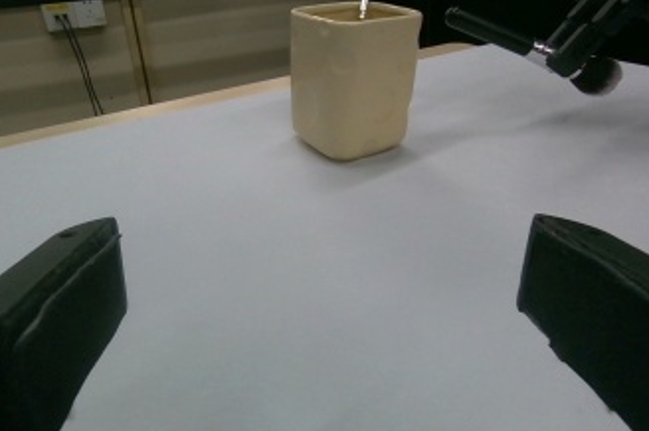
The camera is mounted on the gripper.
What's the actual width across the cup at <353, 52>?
0.095 m

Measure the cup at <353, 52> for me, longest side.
0.136 m

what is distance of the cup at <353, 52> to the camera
0.297 m

